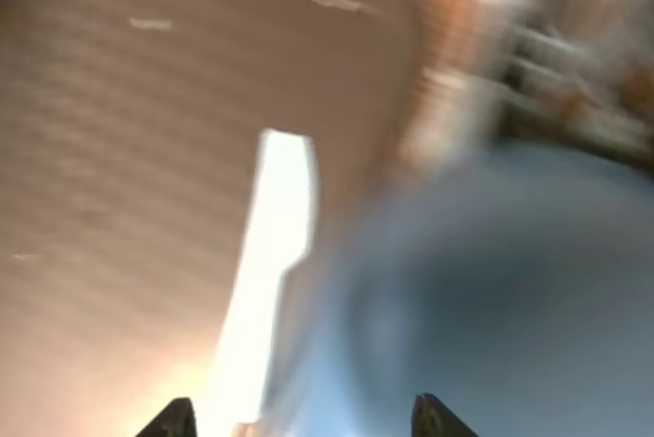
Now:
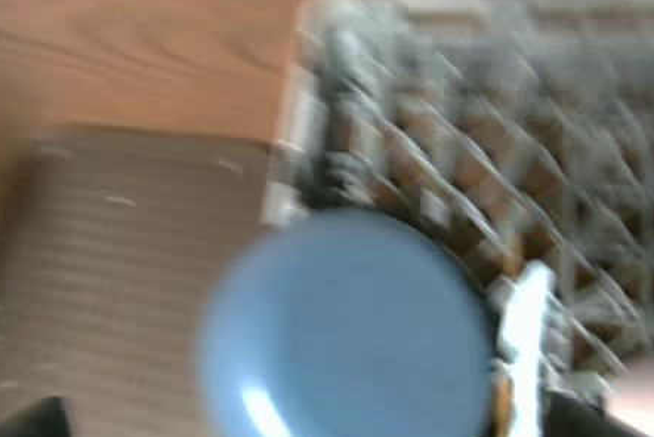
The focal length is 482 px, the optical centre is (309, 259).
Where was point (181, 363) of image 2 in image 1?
[206, 298]
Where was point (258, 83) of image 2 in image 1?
out of view
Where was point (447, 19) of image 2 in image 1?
out of view
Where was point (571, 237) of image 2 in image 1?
out of view
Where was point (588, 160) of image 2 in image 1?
out of view
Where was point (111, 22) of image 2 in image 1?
out of view
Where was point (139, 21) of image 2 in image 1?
out of view
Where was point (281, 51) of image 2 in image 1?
out of view
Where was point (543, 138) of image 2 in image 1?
out of view
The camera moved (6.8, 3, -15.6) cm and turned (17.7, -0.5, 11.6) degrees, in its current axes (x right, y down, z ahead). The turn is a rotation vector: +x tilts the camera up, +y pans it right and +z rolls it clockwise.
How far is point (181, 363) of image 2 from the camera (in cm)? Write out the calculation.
Same point in image 1: (206, 298)
Lens distortion: small
Corrected for the turn = (206, 298) rotated by (-17.7, 0.5, -11.6) degrees = (229, 478)
Parallax in y = 478 - 363 = 115 px
Pixels from centre = 478 - 259 = 219 px
Depth = (focal length * move down - pixels from centre * move ahead) / parallax = (482 * 3 - 219 * (-15.6)) / 115 = (1446 - (-3416.4)) / 115 = 4862.4 / 115 = 42.3 cm
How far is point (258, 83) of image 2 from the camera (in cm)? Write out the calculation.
Same point in image 1: out of view, so can't triangulate
Depth by eye ≈ 49.0 cm
